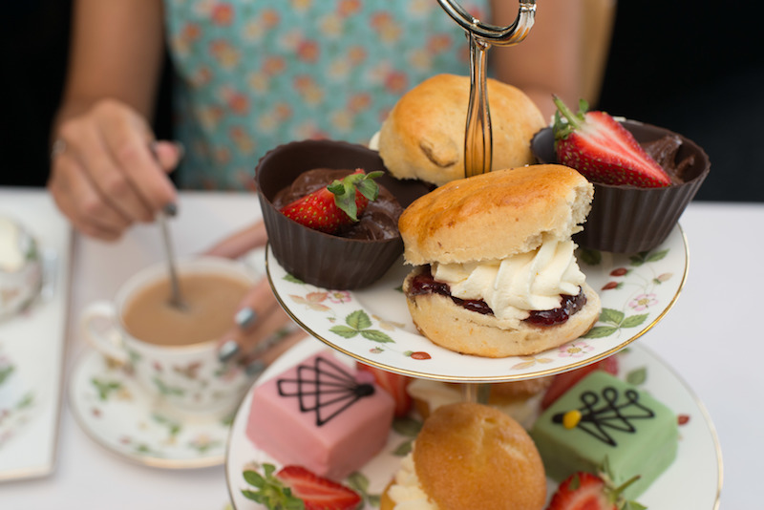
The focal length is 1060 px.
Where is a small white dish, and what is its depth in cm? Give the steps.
Pixel: (415, 356)
Endpoints: (307, 330), (673, 302)
Span in the image = √((673 − 307)² + (330 − 302)²) = 367 px
Actual span ≈ 13.4 cm
Depth = focal length × actual span / span in the image = 1060 × 13.4 / 367 = 38.7 cm
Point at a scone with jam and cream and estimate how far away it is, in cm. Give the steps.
Pixel: (499, 261)
Endpoints: (431, 339), (578, 173)
Span in the image = √((578 − 431)² + (339 − 173)²) = 222 px
Actual span ≈ 7.8 cm
Depth = focal length × actual span / span in the image = 1060 × 7.8 / 222 = 37.2 cm
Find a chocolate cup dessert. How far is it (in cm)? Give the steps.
Pixel: (634, 202)
Endpoints: (573, 237), (707, 172)
Span in the image = √((707 − 573)² + (237 − 172)²) = 149 px
Actual span ≈ 5.6 cm
Depth = focal length × actual span / span in the image = 1060 × 5.6 / 149 = 39.8 cm
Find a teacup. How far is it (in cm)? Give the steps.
Pixel: (175, 333)
Endpoints: (117, 291), (247, 385)
Span in the image = √((247 − 117)² + (385 − 291)²) = 160 px
Actual span ≈ 9.0 cm
Depth = focal length × actual span / span in the image = 1060 × 9.0 / 160 = 59.6 cm
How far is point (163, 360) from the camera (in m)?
0.565
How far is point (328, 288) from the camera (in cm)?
40.7
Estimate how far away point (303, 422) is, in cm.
48.4
